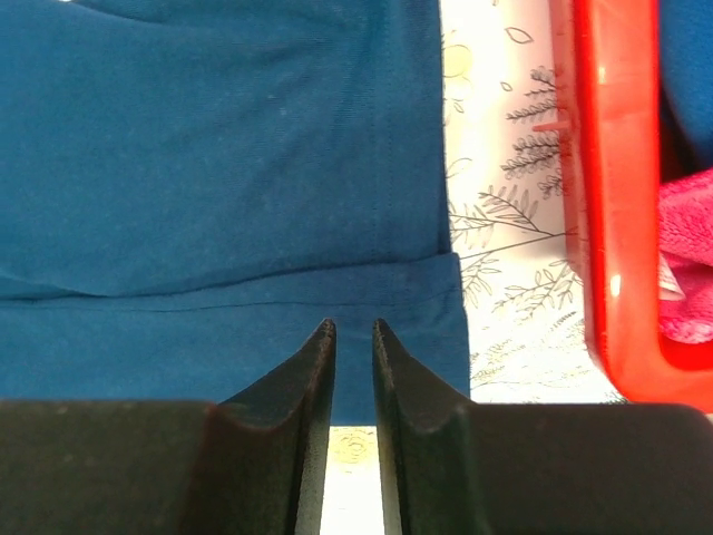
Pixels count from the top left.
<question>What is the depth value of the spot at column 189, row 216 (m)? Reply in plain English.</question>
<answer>The spot at column 189, row 216 sits 0.184 m from the camera.</answer>
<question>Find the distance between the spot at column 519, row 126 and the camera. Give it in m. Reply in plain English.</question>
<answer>The depth of the spot at column 519, row 126 is 0.167 m.</answer>
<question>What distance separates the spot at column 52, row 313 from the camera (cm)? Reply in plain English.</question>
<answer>Looking through the camera, the spot at column 52, row 313 is about 20.0 cm away.</answer>
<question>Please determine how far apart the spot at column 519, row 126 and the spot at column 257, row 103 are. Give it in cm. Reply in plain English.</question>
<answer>The spot at column 519, row 126 and the spot at column 257, row 103 are 10.2 cm apart.</answer>
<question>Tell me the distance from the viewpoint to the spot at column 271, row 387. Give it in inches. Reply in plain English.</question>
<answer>The spot at column 271, row 387 is at a depth of 3.4 in.</answer>
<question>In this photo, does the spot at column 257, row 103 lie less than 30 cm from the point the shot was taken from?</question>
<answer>Yes.</answer>
